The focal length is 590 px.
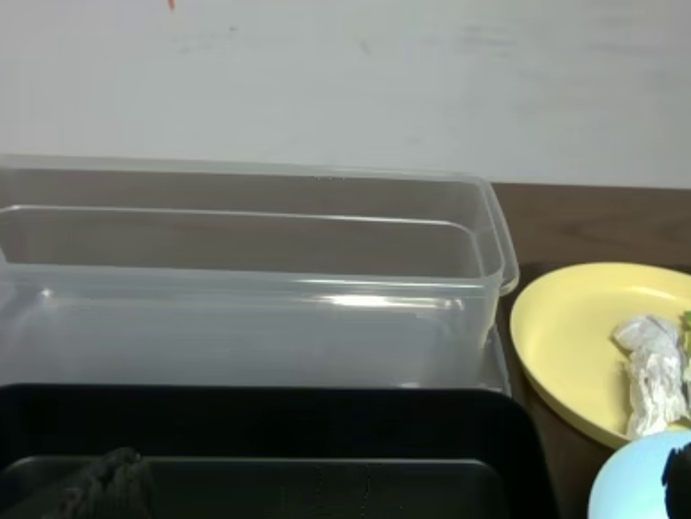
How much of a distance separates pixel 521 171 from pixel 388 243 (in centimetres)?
26.6

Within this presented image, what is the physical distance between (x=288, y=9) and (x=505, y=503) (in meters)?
0.45

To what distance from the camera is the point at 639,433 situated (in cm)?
28.2

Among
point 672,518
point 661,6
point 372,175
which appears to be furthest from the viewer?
point 661,6

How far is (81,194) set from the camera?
0.40 meters

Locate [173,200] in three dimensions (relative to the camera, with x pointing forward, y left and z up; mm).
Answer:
(394, 111, 38)

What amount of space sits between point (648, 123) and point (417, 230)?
0.33 metres

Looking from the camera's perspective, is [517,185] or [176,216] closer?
[176,216]

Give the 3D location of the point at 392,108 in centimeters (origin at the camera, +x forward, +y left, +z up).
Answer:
(57.1, -4.7, 14.7)

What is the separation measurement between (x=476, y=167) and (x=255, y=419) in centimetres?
39.3

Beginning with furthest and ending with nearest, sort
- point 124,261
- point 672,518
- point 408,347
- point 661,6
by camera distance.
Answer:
point 661,6 > point 124,261 > point 408,347 > point 672,518

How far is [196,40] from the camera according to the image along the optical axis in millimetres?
555

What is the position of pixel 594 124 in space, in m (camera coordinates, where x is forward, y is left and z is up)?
(0.562, -0.250, 0.135)

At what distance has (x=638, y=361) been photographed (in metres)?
0.32

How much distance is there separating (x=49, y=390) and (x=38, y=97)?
0.40 m

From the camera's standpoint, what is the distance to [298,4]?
53.1cm

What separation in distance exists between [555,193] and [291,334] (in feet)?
1.29

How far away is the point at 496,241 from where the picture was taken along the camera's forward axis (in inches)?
11.17

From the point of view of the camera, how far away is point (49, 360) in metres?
0.31

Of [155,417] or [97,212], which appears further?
[97,212]

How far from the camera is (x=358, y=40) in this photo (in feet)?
1.78

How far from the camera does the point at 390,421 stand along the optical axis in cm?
28.9

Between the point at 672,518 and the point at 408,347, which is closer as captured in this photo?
the point at 672,518
